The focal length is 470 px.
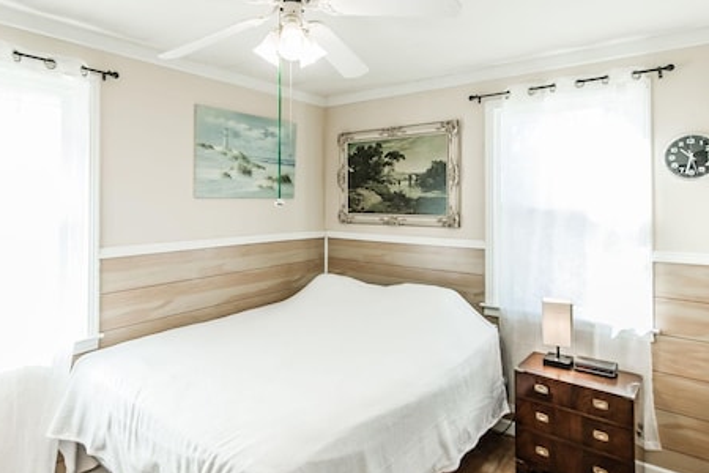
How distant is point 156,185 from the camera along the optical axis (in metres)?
2.83

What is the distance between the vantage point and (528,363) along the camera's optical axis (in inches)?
115

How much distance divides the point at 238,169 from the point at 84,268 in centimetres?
124

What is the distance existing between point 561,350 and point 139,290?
2.57m

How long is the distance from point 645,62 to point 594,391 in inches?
71.6

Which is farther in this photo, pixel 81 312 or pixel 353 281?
pixel 353 281

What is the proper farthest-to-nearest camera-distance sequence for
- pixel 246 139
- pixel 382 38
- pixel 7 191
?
pixel 246 139 > pixel 382 38 > pixel 7 191

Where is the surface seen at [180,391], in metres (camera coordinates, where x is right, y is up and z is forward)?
(-0.73, -0.64, 2.00)

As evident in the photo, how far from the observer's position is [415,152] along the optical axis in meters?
3.56

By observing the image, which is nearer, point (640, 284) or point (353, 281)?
point (640, 284)

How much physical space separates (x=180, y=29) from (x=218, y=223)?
1304mm

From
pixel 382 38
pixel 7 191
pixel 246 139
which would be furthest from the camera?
pixel 246 139

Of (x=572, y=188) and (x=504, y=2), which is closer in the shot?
(x=504, y=2)

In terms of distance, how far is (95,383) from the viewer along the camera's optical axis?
7.33ft

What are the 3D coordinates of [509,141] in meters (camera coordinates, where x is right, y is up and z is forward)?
(1.00, 0.62, 3.06)

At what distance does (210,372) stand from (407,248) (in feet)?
6.11

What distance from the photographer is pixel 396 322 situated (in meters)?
3.01

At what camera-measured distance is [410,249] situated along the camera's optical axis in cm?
361

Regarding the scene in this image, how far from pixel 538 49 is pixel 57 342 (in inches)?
122

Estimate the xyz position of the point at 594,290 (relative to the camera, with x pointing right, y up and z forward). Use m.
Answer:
(1.37, -0.30, 2.82)

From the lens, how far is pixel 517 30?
248 centimetres

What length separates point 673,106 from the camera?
102 inches

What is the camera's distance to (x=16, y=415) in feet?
7.32
